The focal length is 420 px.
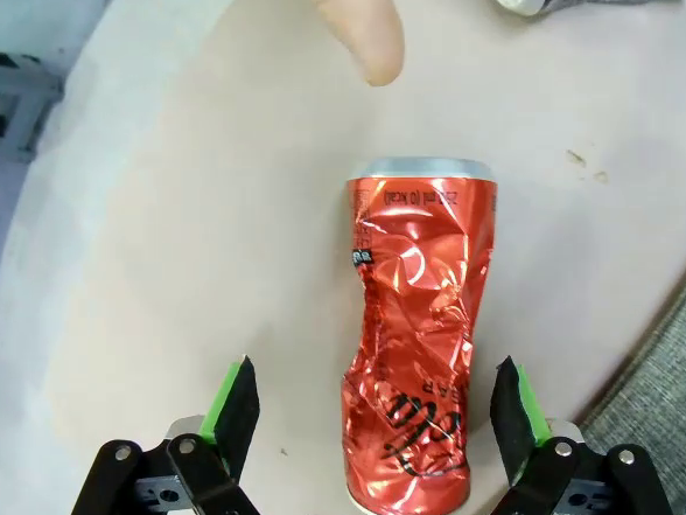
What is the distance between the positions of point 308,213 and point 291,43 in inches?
3.00

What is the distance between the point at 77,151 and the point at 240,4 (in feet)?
4.236

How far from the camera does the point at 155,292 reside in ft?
0.636

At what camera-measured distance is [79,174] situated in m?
1.158

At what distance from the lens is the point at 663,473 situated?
102 mm

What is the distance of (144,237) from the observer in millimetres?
192

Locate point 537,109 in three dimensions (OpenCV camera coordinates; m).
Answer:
(0.080, -0.062, 0.156)

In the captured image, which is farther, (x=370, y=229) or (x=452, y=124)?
(x=452, y=124)

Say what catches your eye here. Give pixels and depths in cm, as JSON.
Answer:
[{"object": "crushed red can", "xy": [419, 342], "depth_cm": 12.6}]

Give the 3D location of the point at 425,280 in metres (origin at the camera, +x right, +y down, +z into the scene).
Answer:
(0.024, 0.007, 0.121)

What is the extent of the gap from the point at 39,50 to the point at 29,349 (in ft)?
3.605

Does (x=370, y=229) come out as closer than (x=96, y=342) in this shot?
Yes

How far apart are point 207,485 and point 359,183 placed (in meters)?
0.092

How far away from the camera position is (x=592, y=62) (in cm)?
14.9

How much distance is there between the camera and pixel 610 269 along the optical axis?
0.157 meters

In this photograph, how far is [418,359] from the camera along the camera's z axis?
5.00 inches

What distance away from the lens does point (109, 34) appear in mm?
1094

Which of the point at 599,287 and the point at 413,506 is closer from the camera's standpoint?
the point at 413,506
